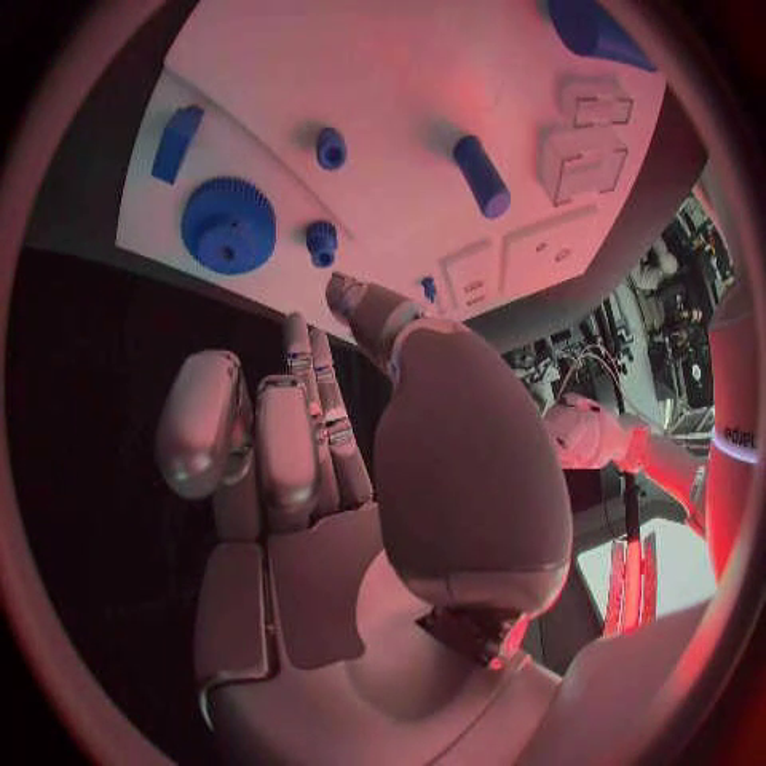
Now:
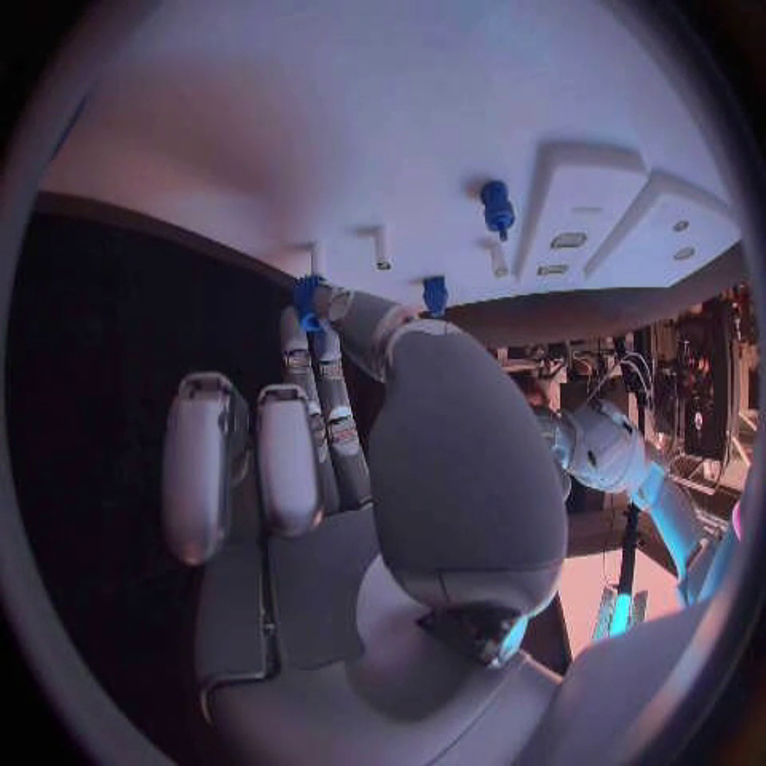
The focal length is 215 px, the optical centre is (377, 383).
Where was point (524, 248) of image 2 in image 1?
[453, 296]
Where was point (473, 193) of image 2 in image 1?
[417, 284]
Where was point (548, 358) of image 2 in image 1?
[536, 361]
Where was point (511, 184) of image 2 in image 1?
[433, 275]
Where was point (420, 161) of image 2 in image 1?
[392, 280]
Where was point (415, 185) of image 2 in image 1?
[391, 288]
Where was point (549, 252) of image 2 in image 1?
[467, 294]
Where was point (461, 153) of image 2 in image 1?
[408, 273]
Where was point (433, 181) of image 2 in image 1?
[398, 285]
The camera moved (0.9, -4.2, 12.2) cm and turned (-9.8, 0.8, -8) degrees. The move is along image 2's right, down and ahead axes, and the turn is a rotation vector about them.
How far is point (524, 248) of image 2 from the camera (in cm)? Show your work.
Match in image 1: (453, 296)
Lens distortion: too large to triangulate
Estimated depth ≈ 11.1 cm
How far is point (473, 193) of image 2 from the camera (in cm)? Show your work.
Match in image 1: (417, 284)
Lens distortion: too large to triangulate
Estimated depth ≈ 8.1 cm
